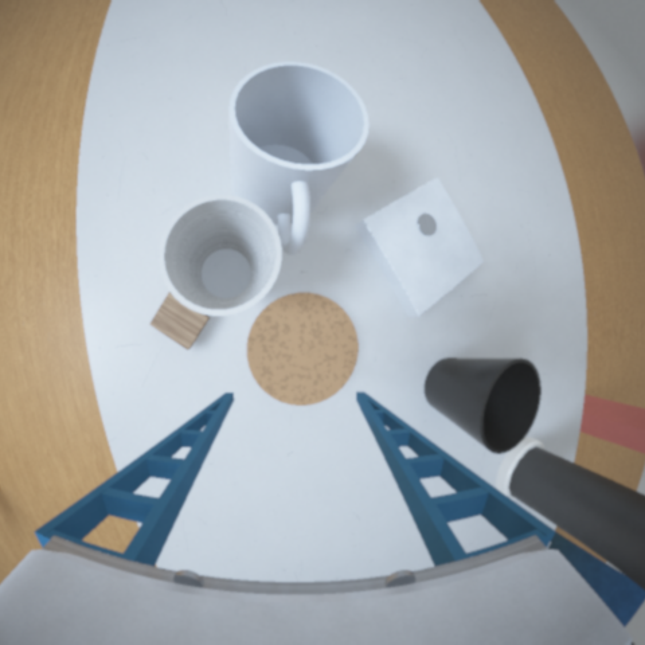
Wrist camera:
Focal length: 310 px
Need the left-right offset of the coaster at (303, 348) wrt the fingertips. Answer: right 0.3 inches
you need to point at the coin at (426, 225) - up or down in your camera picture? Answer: up
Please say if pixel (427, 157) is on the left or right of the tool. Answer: right
